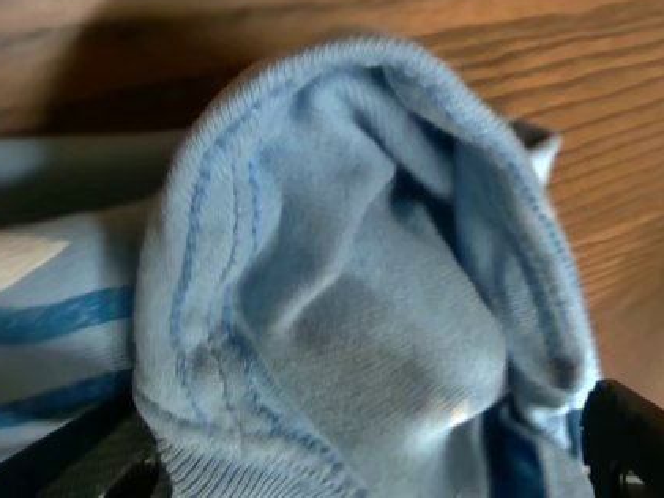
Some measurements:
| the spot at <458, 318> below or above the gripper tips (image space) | above |
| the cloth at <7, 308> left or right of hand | left |
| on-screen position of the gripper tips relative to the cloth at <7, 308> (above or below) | below |
